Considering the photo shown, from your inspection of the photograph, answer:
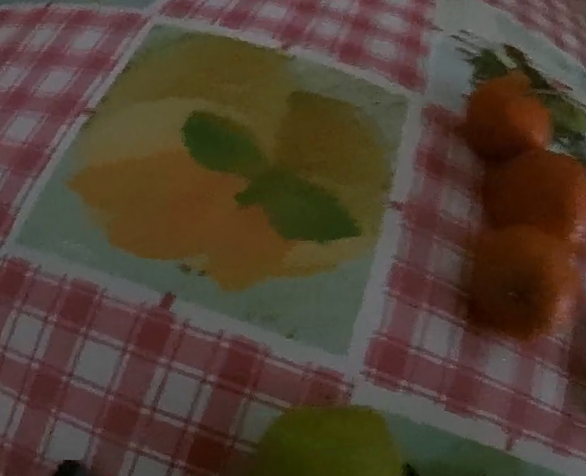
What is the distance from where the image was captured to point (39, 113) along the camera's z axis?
147 mm

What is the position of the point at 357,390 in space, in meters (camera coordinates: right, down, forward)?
(0.020, 0.044, 0.122)

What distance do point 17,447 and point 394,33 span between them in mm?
233

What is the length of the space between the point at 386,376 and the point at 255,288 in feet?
0.159

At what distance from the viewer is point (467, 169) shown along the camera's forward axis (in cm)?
16.6

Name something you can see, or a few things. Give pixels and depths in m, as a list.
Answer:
- checked counter (156, 360): 0.115 m

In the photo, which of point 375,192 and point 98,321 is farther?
point 375,192

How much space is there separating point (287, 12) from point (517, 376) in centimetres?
18.3

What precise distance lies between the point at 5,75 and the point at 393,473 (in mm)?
209

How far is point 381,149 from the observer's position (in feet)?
0.529

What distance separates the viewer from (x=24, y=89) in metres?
0.151

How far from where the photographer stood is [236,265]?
0.432ft

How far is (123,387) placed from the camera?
11.0cm

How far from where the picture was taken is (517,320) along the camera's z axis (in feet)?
0.393

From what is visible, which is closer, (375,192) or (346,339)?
(346,339)

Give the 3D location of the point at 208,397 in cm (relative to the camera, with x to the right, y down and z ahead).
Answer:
(-2.4, 4.5, 11.3)

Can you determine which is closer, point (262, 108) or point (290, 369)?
point (290, 369)

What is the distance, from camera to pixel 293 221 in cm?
14.1
